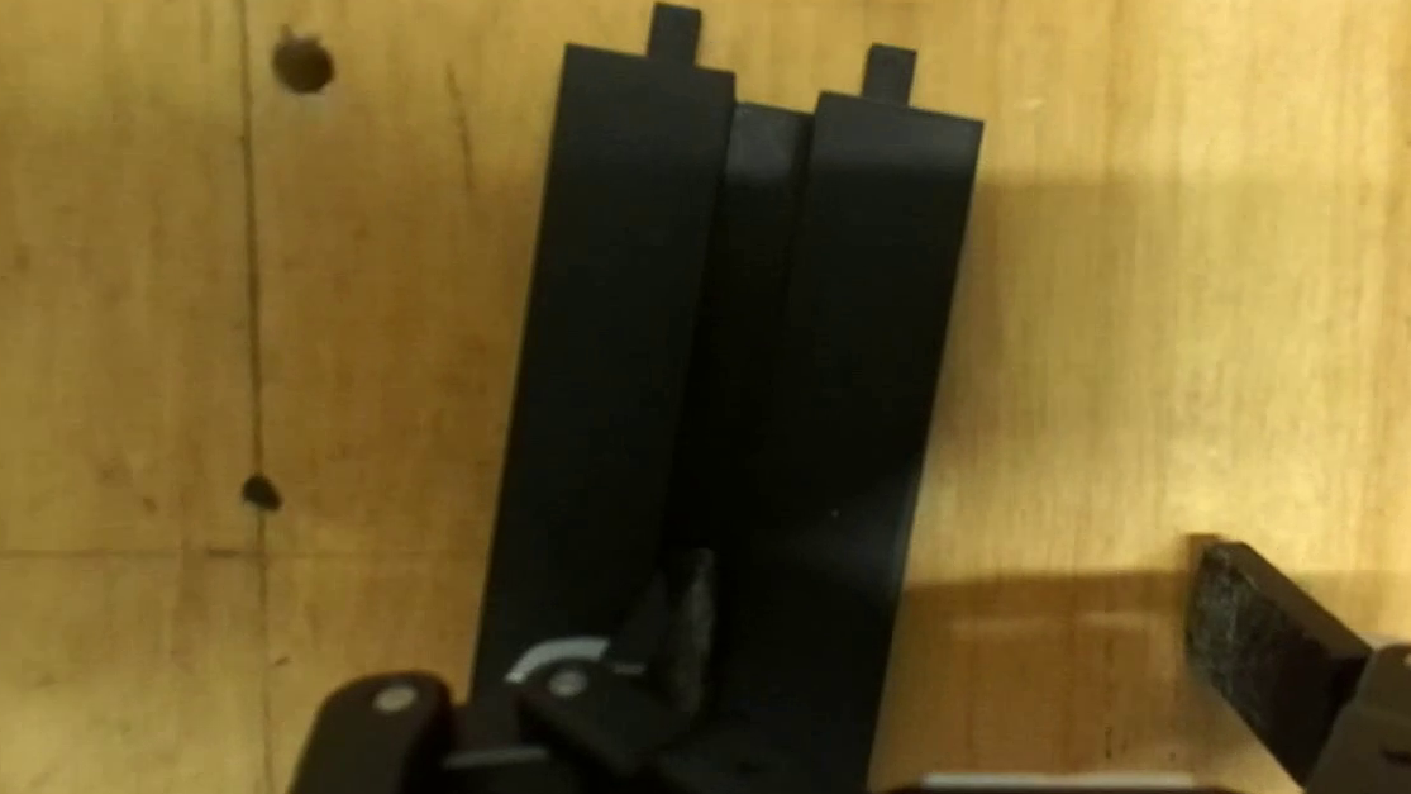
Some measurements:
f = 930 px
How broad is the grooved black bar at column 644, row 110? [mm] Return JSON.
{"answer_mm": 26}

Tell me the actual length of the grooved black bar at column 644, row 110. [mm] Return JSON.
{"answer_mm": 94}

